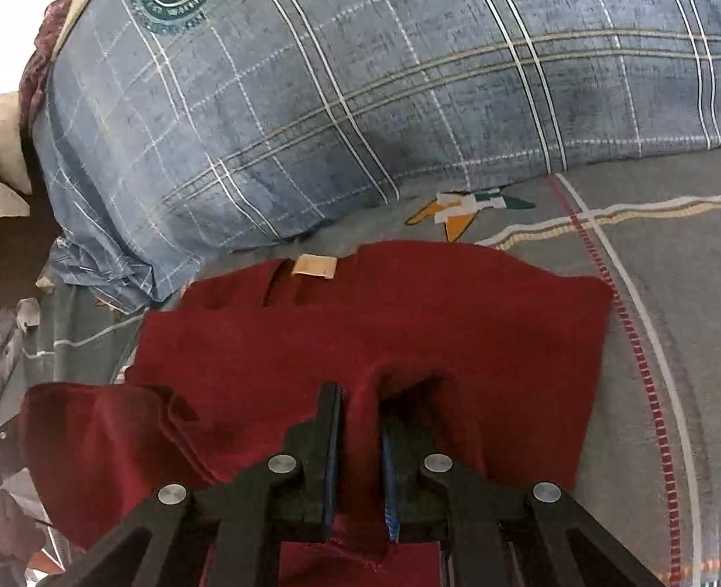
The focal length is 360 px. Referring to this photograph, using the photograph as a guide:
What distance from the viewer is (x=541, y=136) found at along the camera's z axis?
0.237 m

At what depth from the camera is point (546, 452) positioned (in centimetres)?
11.2

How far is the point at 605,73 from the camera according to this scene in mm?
179

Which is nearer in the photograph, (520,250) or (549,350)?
(549,350)

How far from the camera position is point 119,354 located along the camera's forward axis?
1.473 ft

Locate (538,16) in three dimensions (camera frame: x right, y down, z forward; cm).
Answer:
(12.9, -19.7, 17.3)

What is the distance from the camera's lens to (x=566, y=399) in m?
0.122

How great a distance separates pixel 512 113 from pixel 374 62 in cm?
11.5

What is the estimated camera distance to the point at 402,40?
22.2 centimetres

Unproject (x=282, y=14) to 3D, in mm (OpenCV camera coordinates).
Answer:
(-65, -238, 231)

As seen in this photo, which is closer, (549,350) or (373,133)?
(549,350)

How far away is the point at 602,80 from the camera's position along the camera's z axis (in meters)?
0.184

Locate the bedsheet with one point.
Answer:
(697, 368)

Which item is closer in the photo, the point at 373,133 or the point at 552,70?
the point at 552,70

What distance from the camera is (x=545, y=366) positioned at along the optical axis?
0.432 ft

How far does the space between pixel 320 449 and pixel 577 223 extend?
208 millimetres

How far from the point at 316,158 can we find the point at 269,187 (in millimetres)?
64
